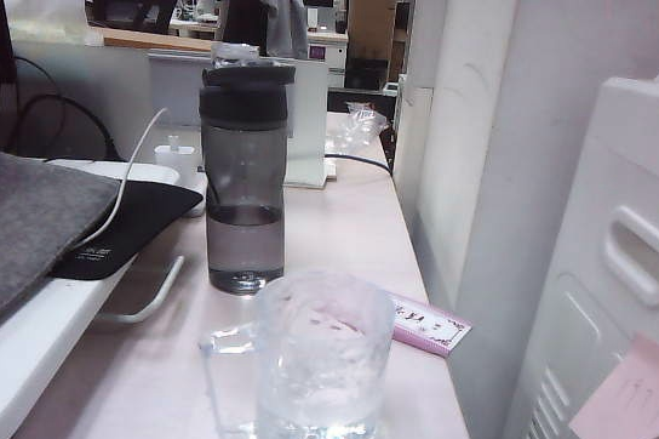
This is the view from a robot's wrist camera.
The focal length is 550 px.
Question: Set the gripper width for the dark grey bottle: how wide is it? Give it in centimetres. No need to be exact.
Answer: 6 centimeters

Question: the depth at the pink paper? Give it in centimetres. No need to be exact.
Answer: 32 centimeters

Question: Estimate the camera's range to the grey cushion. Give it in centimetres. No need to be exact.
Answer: 40 centimeters

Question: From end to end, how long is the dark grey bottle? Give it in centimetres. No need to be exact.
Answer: 19 centimeters

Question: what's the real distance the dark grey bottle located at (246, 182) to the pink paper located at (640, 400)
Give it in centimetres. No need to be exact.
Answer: 32 centimeters

